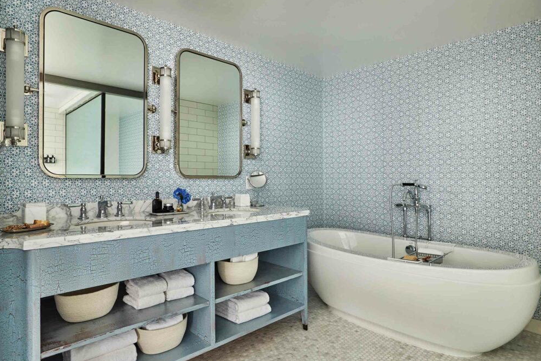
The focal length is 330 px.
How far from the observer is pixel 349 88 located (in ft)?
12.1

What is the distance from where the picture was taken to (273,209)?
2.50 meters

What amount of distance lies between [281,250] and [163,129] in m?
1.31

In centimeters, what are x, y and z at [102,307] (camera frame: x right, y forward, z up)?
(-85, 167, -64)

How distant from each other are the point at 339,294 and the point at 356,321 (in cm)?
27

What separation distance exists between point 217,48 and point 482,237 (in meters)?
2.77

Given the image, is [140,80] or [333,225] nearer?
[140,80]

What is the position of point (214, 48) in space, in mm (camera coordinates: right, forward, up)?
(-477, 2806, 1131)

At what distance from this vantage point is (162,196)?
95.4 inches

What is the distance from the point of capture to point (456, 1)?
2.26 metres

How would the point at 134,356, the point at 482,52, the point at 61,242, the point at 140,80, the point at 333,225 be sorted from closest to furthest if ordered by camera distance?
the point at 61,242 < the point at 134,356 < the point at 140,80 < the point at 482,52 < the point at 333,225

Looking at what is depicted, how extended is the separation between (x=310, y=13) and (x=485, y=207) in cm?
213

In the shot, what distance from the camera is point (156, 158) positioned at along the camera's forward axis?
7.89 feet

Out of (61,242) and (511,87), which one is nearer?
(61,242)

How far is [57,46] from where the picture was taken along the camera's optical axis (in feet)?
6.47

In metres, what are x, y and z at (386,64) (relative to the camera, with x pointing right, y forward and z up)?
(1.19, 3.38, 1.20)

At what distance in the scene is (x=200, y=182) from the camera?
2673 mm

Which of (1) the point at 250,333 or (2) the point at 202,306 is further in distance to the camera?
(1) the point at 250,333

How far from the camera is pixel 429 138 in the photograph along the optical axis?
10.2ft

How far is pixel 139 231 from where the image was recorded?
1.57 metres

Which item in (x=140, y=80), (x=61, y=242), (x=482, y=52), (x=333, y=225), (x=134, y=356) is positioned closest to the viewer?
(x=61, y=242)

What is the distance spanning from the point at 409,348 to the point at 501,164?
1646mm

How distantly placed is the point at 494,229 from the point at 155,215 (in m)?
2.67
